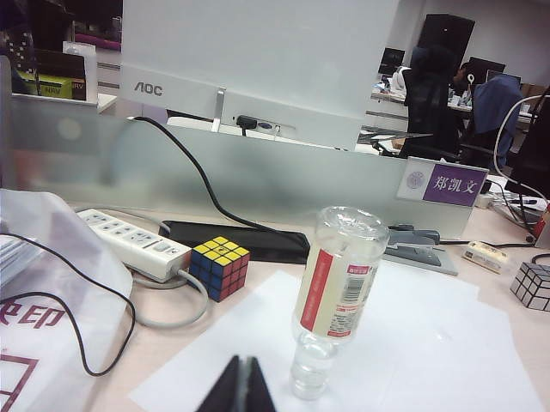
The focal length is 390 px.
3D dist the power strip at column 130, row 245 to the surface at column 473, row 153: 263 cm
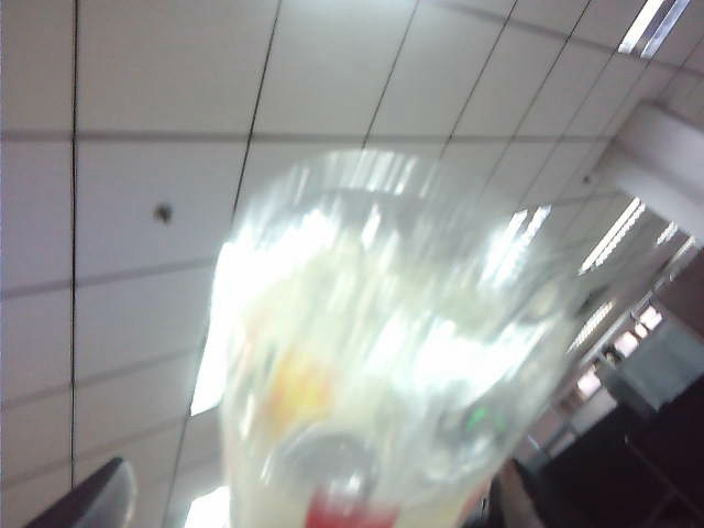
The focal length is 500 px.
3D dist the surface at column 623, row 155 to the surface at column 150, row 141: 317 cm
